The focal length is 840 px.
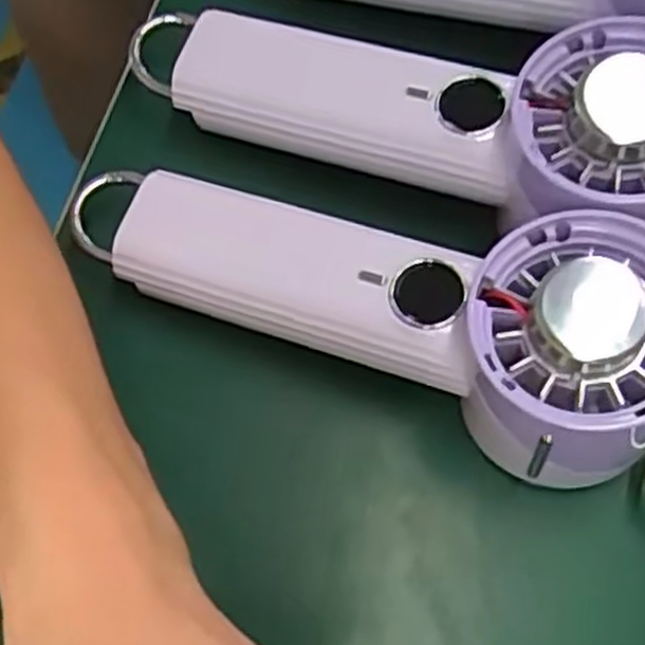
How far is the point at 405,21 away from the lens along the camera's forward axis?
1.045 feet

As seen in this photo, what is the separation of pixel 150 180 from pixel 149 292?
0.037 meters

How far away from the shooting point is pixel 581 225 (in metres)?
0.233

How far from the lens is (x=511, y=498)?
266 mm

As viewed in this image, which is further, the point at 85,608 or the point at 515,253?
the point at 515,253

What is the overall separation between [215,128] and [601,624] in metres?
0.206

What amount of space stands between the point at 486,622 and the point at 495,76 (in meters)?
0.170

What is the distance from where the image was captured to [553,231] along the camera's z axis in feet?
0.766

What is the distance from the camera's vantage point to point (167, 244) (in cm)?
26.3

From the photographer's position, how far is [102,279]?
0.281m

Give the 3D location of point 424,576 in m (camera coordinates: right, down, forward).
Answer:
(0.032, 0.079, 0.255)

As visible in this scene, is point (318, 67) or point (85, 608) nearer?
point (85, 608)

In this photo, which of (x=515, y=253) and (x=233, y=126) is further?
(x=233, y=126)

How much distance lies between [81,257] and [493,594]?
0.559ft

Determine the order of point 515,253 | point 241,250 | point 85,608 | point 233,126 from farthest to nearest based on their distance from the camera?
point 233,126 → point 241,250 → point 515,253 → point 85,608

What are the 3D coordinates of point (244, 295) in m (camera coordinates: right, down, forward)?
(-0.023, -0.008, 0.255)

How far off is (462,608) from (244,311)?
114 mm

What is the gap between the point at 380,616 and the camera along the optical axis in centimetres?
24.8

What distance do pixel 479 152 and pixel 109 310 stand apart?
0.428ft

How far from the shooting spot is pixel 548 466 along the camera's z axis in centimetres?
23.8

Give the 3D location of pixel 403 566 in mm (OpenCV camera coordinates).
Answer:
(25, 76, 256)

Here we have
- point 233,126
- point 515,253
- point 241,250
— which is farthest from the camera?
point 233,126

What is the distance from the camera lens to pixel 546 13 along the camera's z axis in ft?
0.974
